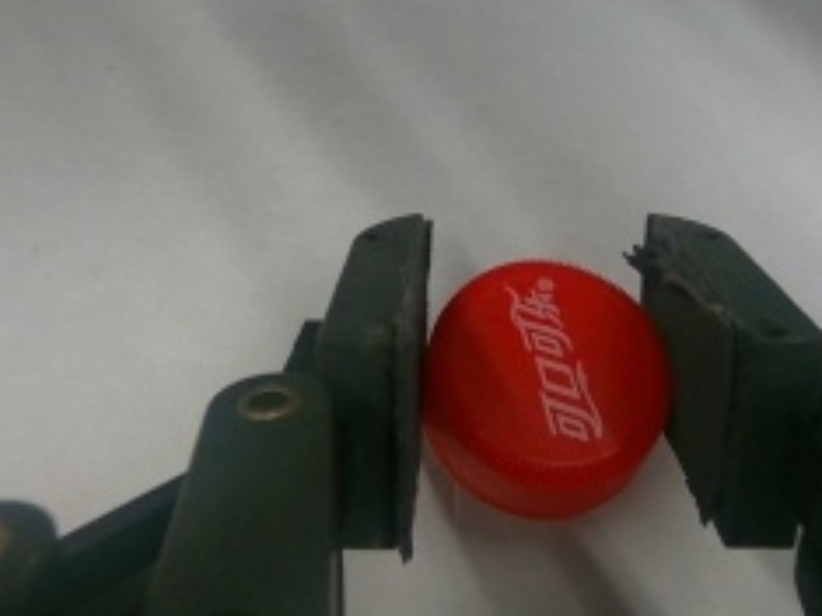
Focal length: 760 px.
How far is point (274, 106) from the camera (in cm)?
13.6
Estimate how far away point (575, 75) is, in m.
0.137
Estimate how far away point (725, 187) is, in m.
0.125
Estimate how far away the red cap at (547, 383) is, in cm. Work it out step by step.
Real size ≈ 2.6 cm
Endpoints: (547, 264), (547, 516)
Size in the image = 516 − 264 = 252 px
Depth = focal length × real size ÷ size in the image = 760 × 2.6 ÷ 252 = 7.8 cm
